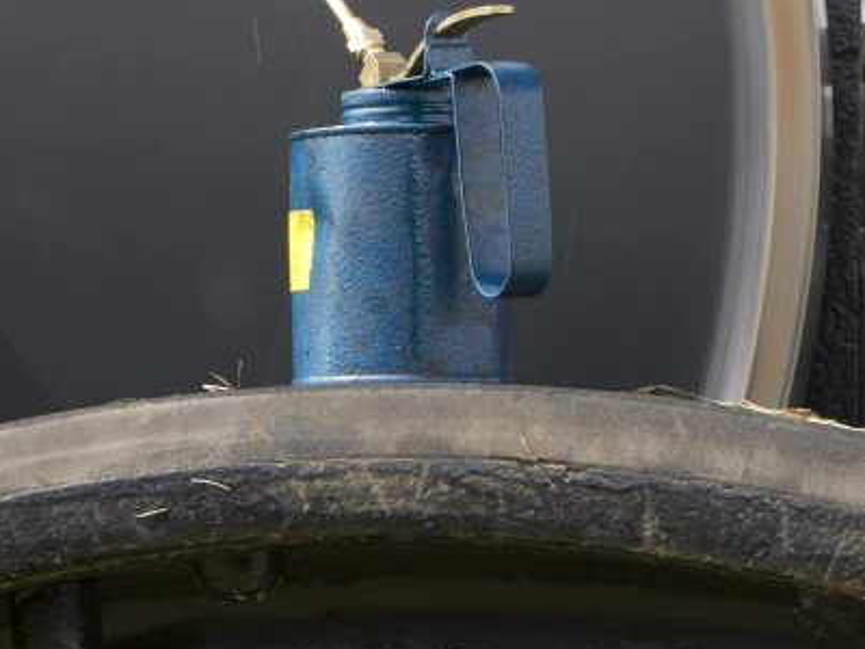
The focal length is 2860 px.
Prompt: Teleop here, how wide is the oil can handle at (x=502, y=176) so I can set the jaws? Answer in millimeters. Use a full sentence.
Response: The physical width of the oil can handle at (x=502, y=176) comes out to 32 millimeters.

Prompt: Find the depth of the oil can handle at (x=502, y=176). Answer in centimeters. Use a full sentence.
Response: The oil can handle at (x=502, y=176) sits 105.0 centimeters from the camera.

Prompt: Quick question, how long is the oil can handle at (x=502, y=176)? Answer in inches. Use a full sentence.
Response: The estimated length of the oil can handle at (x=502, y=176) is 3.3 inches.

